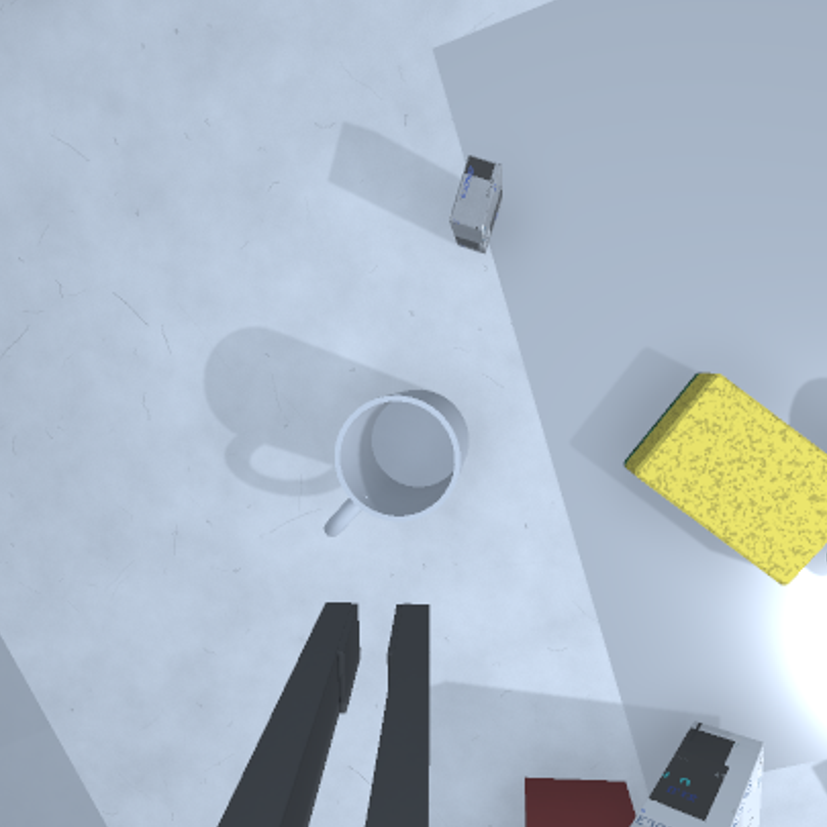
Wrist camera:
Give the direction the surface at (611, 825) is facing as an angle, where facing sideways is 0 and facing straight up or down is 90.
roughly 0°
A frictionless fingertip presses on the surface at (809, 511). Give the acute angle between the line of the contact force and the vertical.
roughly 0°
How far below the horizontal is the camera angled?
roughly 81°
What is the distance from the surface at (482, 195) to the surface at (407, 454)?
roughly 165mm
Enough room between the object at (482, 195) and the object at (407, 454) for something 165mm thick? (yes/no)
no
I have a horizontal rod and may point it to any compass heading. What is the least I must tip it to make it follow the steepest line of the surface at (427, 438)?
roughly 0°
